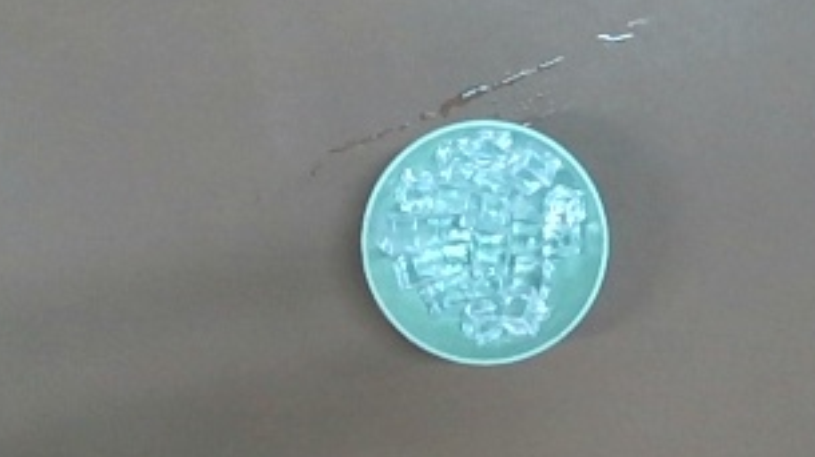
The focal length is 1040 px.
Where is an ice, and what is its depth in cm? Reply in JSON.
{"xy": [479, 241], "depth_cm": 58.9}
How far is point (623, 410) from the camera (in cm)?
62.6
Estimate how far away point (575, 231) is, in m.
0.581
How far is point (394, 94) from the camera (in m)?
0.610
